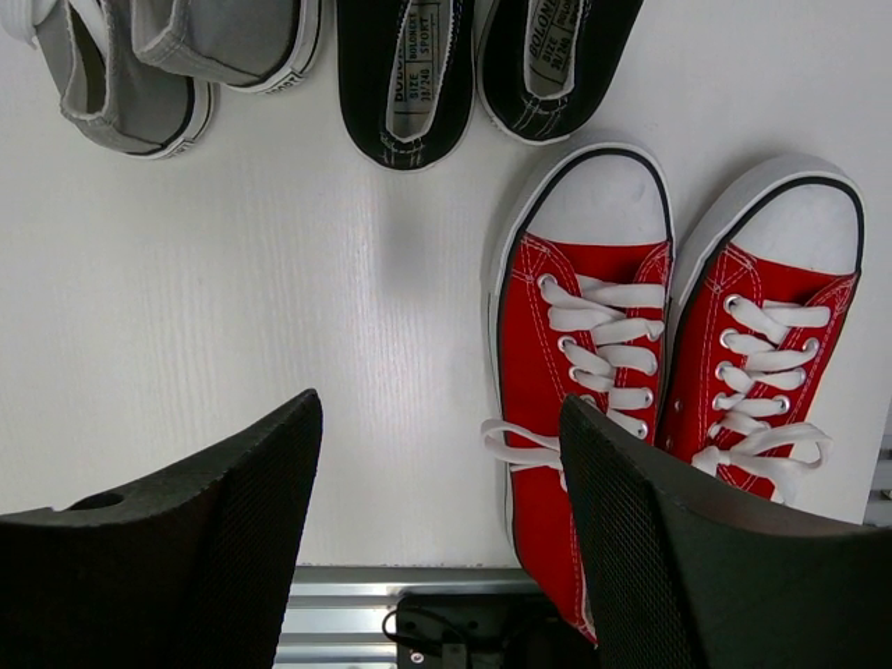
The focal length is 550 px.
The lateral offset of the red sneakers at [593, 328] from the gripper fingertips is 7.1 centimeters right.
The forward distance from the fingertips along the approach axis to the red sneakers at [593, 328] is 8.7 centimeters.
